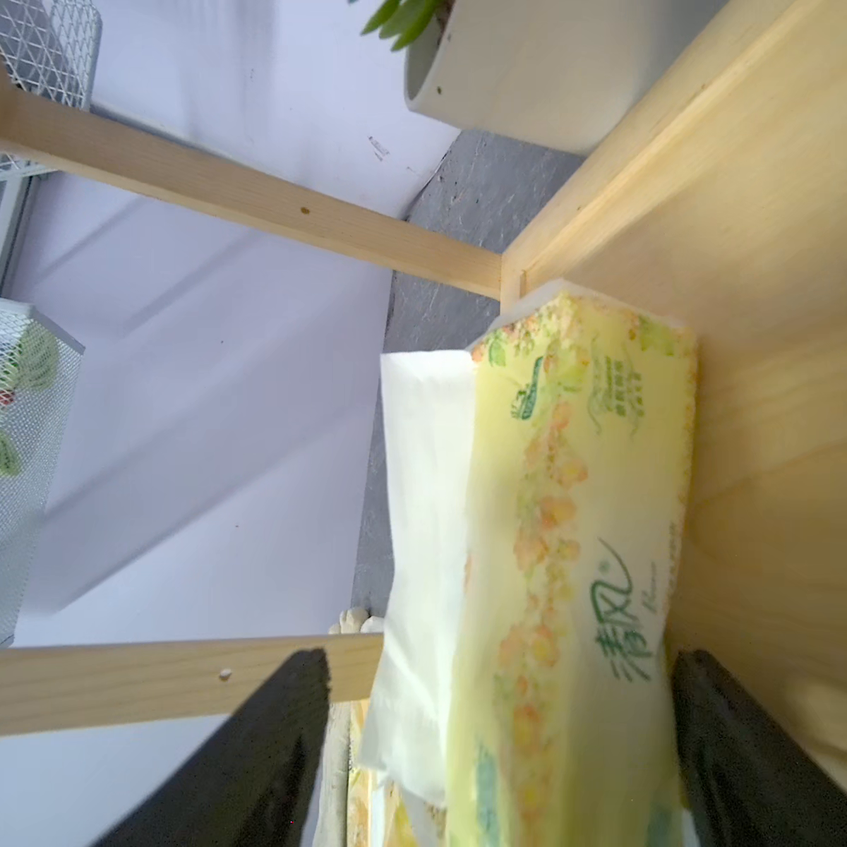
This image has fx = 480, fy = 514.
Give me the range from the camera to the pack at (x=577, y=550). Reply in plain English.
About 8.3 cm.
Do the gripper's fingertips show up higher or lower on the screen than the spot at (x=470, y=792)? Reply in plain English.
In the camera image, the gripper's fingertips appear higher than the spot at (x=470, y=792).
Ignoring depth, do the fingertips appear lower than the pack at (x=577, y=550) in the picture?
Yes.
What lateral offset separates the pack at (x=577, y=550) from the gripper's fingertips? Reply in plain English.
Roughly 1.4 cm right.
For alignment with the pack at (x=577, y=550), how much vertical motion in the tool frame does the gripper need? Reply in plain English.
Move 3.0 cm up.
